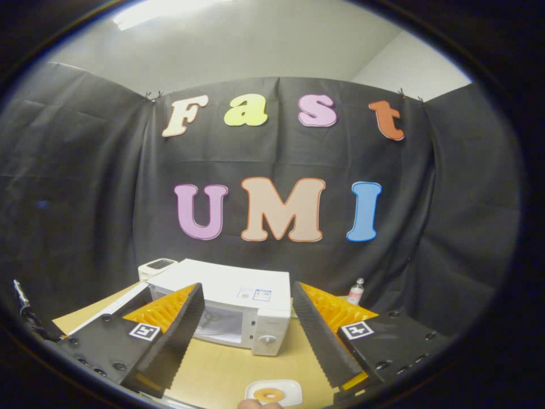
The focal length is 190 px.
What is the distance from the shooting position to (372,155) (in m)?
0.77

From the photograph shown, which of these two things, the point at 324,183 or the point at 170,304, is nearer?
the point at 170,304

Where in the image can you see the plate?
(290, 391)

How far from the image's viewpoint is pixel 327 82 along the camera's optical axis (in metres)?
0.79

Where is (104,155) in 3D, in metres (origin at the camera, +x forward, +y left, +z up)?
(0.662, 0.935, 0.334)

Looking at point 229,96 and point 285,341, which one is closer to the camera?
point 285,341

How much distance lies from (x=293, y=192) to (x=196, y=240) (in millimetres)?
551

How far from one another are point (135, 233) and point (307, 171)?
108.7cm

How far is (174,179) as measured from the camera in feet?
2.80

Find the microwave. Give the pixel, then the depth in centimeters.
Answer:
[231, 307], 39.1 centimeters

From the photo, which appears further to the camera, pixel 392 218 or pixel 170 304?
pixel 392 218

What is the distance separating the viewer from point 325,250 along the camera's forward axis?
80.8 cm

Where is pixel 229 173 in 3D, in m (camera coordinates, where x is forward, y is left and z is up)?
(0.826, 0.202, 0.167)

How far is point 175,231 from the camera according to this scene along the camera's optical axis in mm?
858

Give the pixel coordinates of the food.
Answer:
(267, 393)

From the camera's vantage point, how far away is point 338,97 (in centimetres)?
78.5

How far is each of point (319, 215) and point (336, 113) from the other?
59.6 centimetres

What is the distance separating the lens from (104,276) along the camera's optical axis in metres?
0.61

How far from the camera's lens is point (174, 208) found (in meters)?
0.85

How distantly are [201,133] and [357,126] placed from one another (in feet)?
2.66

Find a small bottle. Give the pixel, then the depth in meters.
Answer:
(355, 291), 0.658 meters
